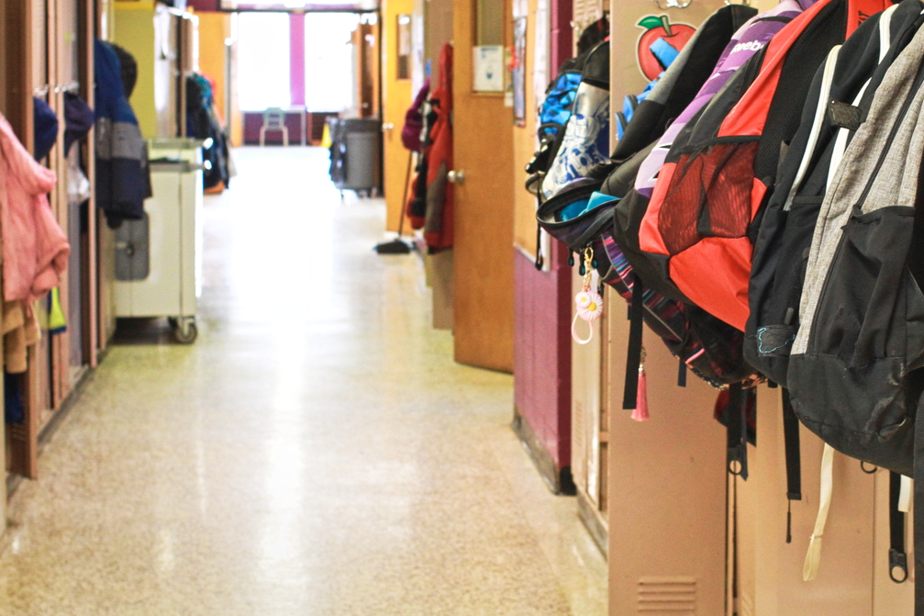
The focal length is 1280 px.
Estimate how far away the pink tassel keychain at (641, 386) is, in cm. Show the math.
Endpoints: (640, 350), (640, 421)
Real size ≈ 14.9 cm
Size in pixels = 421 - 350 = 71 px
Depth = focal length · real size / size in pixels = 1280 · 14.9 / 71 = 268.6 cm
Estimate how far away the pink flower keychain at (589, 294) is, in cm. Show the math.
Endpoints: (591, 246), (582, 344)
Real size ≈ 21.1 cm
Size in pixels = √((591 - 582)² + (344 - 246)²) = 98 px
Depth = focal length · real size / size in pixels = 1280 · 21.1 / 98 = 275.6 cm
